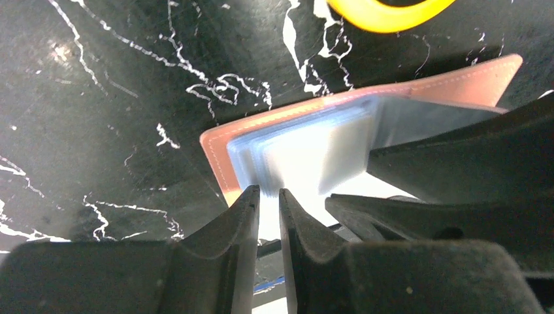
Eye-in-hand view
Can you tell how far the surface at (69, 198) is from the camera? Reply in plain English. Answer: Around 5.5 inches.
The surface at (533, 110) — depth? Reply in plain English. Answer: I'd say 3.8 inches.
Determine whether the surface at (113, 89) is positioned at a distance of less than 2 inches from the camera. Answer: No.
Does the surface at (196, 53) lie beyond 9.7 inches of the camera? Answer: No.
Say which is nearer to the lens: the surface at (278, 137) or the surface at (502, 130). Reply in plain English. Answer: That would be the surface at (502, 130).
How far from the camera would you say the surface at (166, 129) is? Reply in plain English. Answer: That's 4.8 inches.
